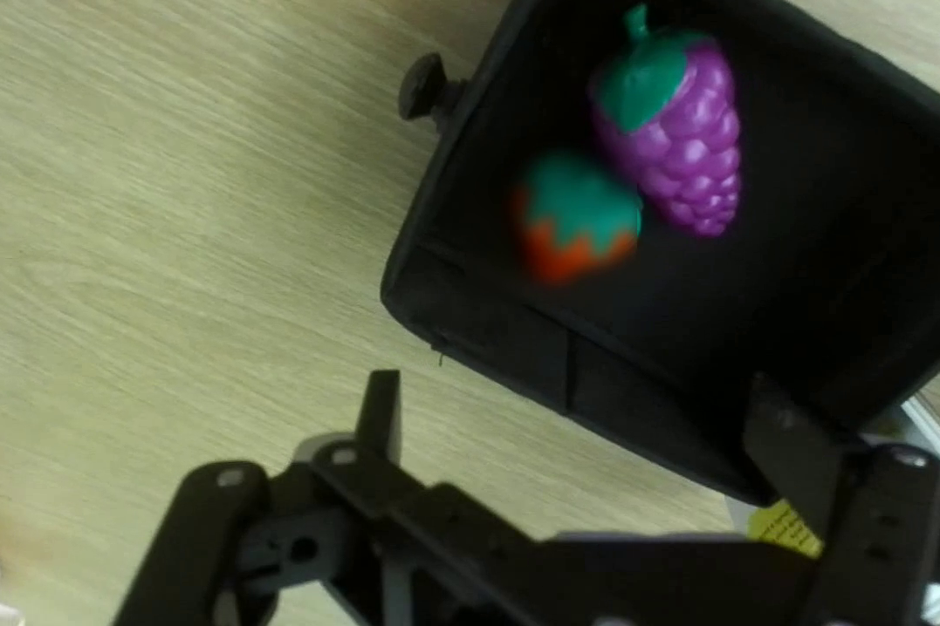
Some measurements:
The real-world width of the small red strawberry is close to 39 mm.
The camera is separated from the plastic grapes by 191 mm.
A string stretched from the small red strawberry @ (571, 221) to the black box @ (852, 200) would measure 111 mm.
